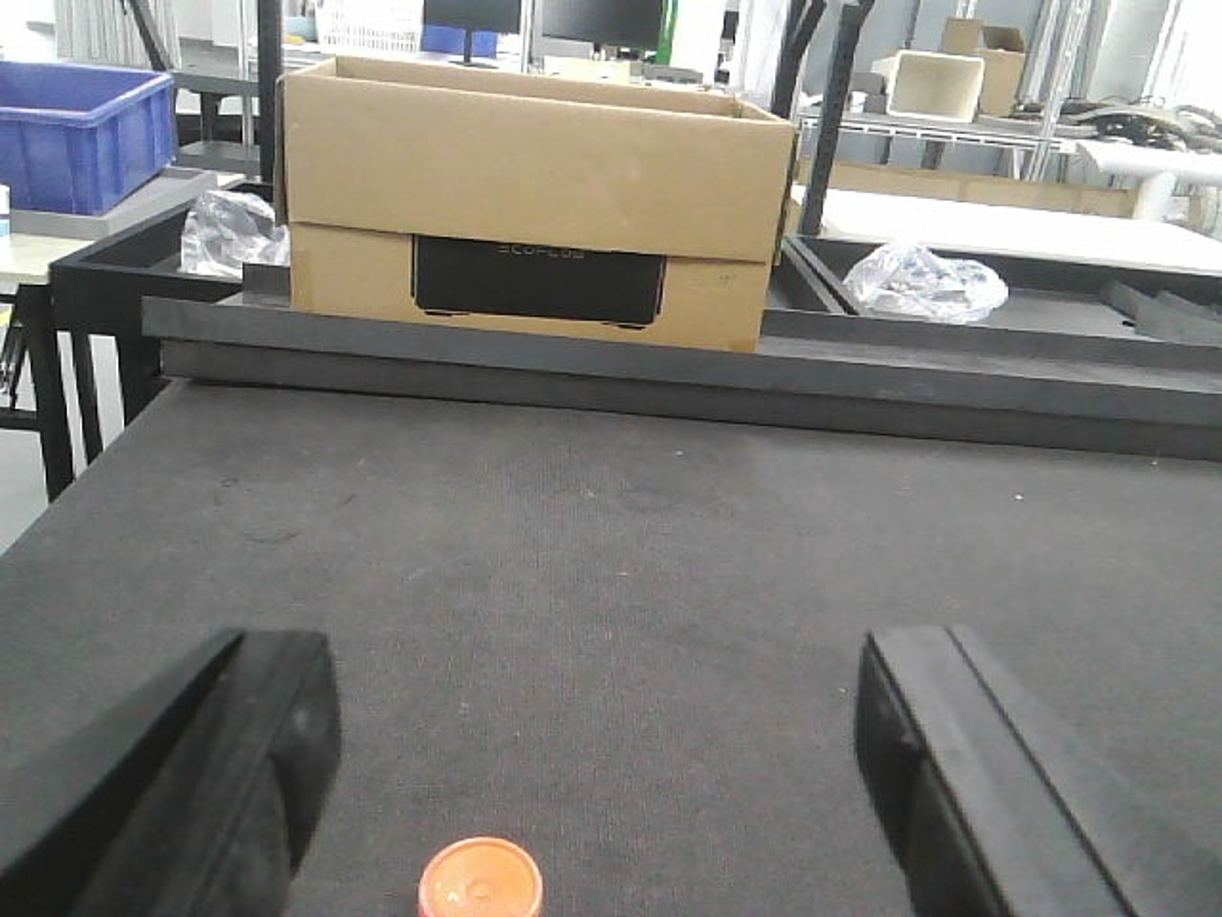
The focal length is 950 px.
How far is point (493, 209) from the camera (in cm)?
86.7
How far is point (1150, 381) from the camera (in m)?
1.193
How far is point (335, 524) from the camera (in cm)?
70.6
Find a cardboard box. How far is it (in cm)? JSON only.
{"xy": [537, 201], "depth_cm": 86.9}
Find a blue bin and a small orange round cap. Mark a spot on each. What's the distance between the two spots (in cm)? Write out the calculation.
Blue bin: at (77, 134), depth: about 134.9 cm
Small orange round cap: at (482, 881), depth: about 35.7 cm
Offset across the image: about 90.5 cm
Depth offset = 134.9 - 35.7 = 99.2 cm
Distance = sqrt(offset across the image^2 + depth offset^2) = sqrt(90.5^2 + 99.2^2) = 134.3 cm
